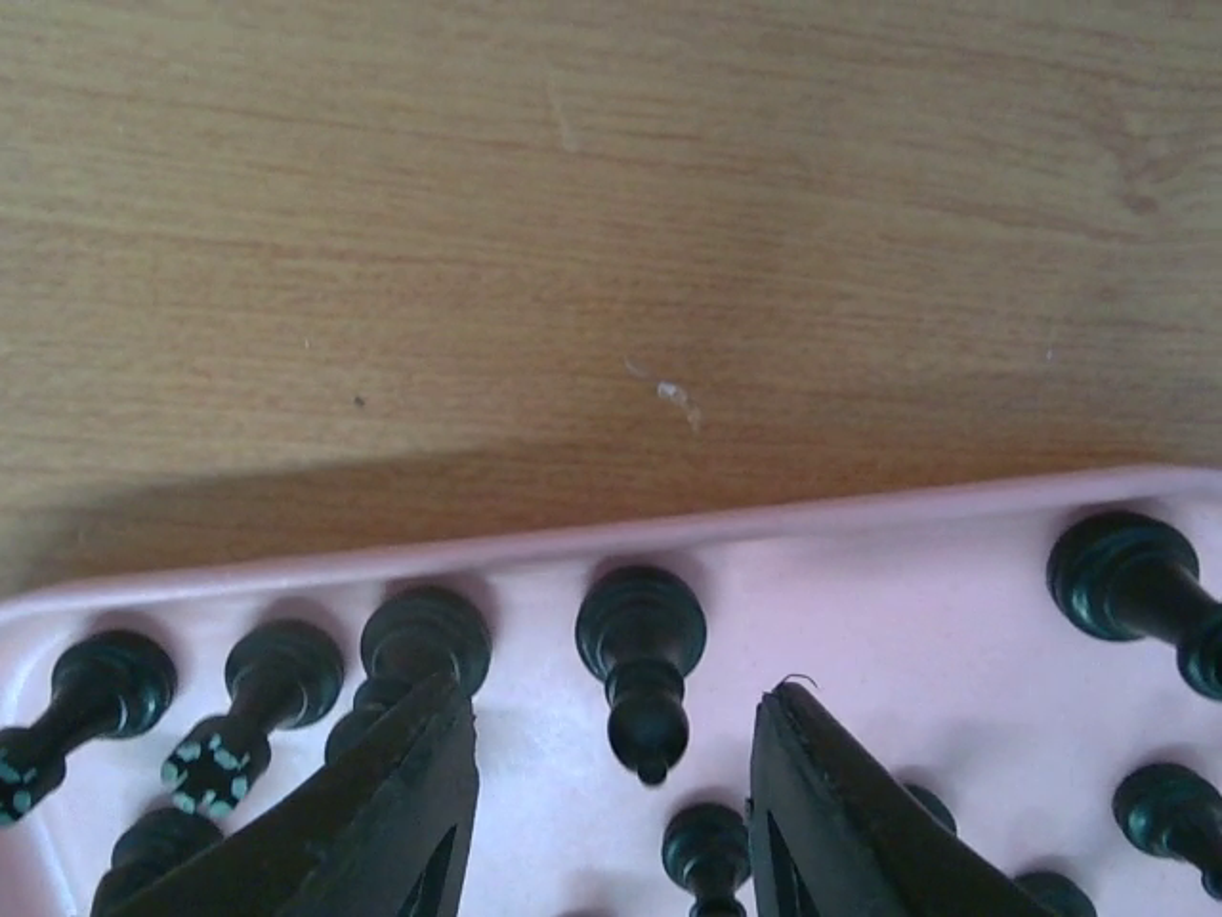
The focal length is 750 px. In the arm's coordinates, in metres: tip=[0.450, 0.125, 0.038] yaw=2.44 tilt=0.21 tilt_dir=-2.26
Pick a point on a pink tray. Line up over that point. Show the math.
Pink tray: pixel (905, 600)
Spot straight below the gripper: (620, 722)
Offset right in the image ≈ 0.044 m
Offset up in the image ≈ 0.007 m
Image right, in the arm's axes = (cos(yaw), sin(yaw)) = (cos(2.44), sin(2.44)) = (-0.764, 0.645)
Image up, in the arm's axes = (-sin(yaw), cos(yaw)) = (-0.645, -0.764)
Move = offset right × image right + offset up × image up = 0.044 × (-0.764, 0.645) + 0.007 × (-0.645, -0.764) = (-0.038, 0.023) m
Goal = tip + move = (0.450, 0.125) + (-0.038, 0.023) = (0.412, 0.148) m
Length of the move = √((-0.038)² + 0.023²) = 0.044 m
Already lined up (within 0.02 m)? 0.044 ≥ 0.02, so no
